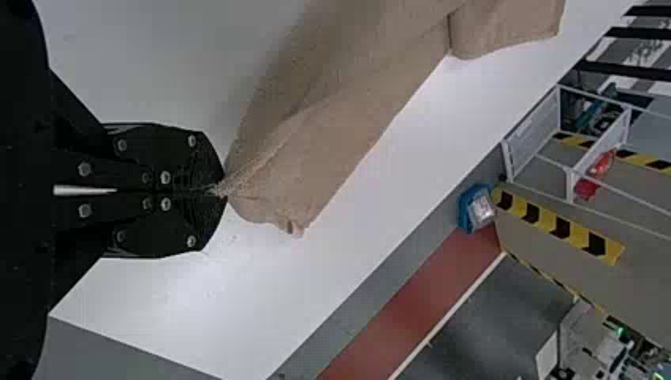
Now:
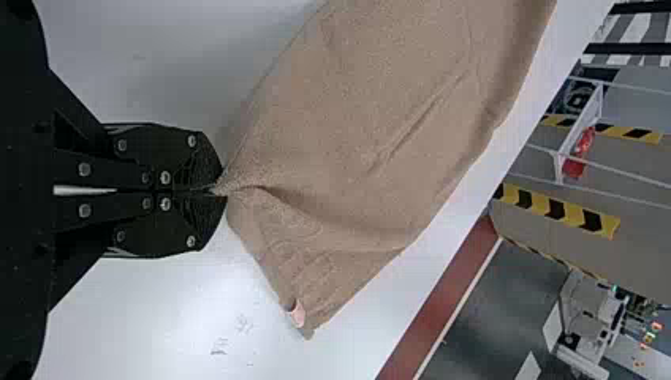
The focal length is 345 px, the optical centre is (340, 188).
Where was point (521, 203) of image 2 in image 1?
[528, 217]
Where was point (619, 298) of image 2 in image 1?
[623, 341]
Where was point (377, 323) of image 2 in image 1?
[336, 260]
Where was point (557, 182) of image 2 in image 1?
[567, 201]
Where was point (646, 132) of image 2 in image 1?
[668, 164]
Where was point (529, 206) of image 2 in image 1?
[535, 221]
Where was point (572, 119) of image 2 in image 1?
[593, 140]
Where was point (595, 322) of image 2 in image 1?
[593, 360]
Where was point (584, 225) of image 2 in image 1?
[588, 248]
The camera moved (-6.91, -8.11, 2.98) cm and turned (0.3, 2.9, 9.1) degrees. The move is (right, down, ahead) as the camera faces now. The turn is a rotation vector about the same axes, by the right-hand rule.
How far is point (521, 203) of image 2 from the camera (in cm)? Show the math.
Same point in image 1: (528, 217)
Lens distortion: small
With the camera's turn undone = (528, 217) rotated by (-0.3, -2.9, -9.1) degrees = (508, 190)
Shift in x = 508 − 521 = -13 px
Pixels from centre = 508 − 340 = 168 px
Depth = (focal length × move right − pixels from centre × move ahead) / shift = (345 × (-6.91) − 168 × 2.98) / (-13) = (-2383.95 − 500.64) / (-13) = -2884.59 / (-13) = 221.9 cm
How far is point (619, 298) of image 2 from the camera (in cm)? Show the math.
Same point in image 1: (623, 341)
Lens distortion: small
With the camera's turn undone = (623, 341) rotated by (-0.3, -2.9, -9.1) degrees = (615, 293)
Shift in y = 293 − 298 = -5 px, too small to triangulate
Depth by eye ≈ 713.9 cm
